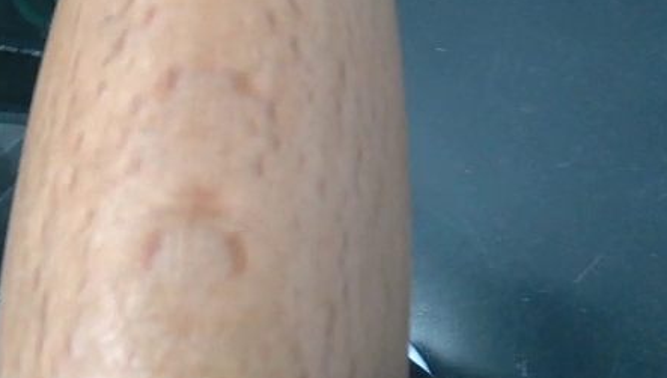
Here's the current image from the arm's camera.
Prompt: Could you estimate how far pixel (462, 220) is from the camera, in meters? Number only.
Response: 0.213

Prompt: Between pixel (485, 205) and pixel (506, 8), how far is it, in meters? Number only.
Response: 0.073

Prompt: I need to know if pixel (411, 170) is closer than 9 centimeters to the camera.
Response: no

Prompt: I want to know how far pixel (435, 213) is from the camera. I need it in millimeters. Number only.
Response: 217

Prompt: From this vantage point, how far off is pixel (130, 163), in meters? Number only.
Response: 0.046

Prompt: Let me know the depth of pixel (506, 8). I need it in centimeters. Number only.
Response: 23.5

